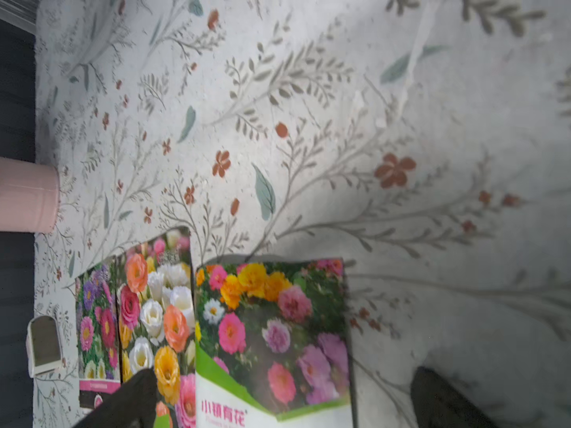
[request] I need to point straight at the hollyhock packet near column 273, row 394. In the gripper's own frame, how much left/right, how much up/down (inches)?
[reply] left 0.3 in / down 1.5 in
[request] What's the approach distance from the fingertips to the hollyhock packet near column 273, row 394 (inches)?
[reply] about 0.8 in
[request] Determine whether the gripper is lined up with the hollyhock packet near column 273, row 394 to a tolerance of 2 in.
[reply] yes
